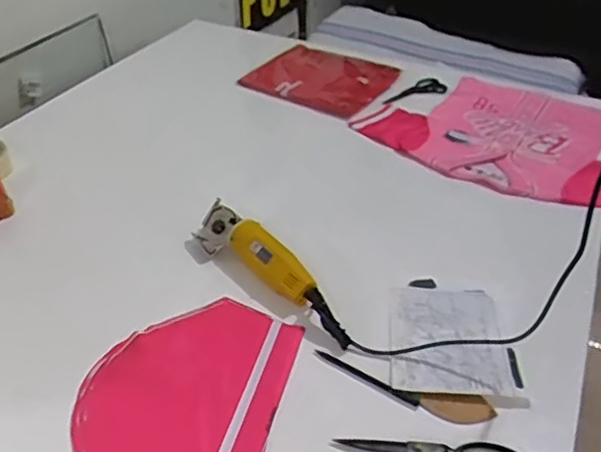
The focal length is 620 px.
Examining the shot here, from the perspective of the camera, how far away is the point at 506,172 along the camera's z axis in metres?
1.282

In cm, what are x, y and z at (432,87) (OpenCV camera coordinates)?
(34.3, -35.8, 160.1)

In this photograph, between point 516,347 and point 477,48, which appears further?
point 477,48

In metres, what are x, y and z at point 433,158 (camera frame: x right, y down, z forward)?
(0.276, -0.140, 1.280)

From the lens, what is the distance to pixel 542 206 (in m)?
1.216

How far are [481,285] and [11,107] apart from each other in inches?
51.31

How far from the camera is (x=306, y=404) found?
31.30 inches

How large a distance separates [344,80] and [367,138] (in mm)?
281

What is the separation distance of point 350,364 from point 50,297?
0.630 meters

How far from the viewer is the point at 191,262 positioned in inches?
40.13

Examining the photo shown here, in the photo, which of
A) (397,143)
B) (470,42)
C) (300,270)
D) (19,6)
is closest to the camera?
(300,270)

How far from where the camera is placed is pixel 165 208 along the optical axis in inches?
45.47

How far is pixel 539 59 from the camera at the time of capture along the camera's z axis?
1.975 metres

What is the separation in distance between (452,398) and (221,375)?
0.311 meters

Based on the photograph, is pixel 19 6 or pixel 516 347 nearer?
pixel 516 347

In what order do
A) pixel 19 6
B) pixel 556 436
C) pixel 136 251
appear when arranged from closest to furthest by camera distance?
1. pixel 556 436
2. pixel 136 251
3. pixel 19 6

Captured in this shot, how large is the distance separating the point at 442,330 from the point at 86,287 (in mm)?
650

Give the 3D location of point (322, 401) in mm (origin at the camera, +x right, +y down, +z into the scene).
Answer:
(29, 227, 799)

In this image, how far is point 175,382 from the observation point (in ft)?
2.690

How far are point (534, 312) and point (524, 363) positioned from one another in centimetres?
76.1

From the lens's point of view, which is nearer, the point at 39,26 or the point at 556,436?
the point at 556,436

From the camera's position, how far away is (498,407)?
80.4 centimetres

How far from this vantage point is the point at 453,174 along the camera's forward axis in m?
1.257
